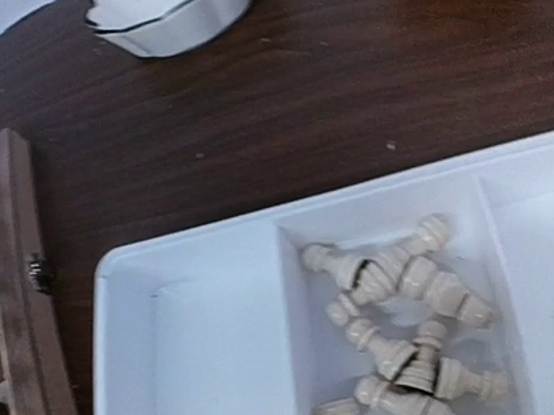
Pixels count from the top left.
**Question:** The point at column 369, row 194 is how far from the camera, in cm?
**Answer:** 16.4 centimetres

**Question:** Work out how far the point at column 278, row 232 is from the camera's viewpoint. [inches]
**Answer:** 6.9 inches

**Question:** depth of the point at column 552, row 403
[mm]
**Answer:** 137 millimetres

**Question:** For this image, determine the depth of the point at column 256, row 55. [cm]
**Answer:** 27.6 centimetres

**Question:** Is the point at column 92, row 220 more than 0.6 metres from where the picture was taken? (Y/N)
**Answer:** N

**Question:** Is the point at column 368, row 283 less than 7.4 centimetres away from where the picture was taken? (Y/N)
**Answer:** N

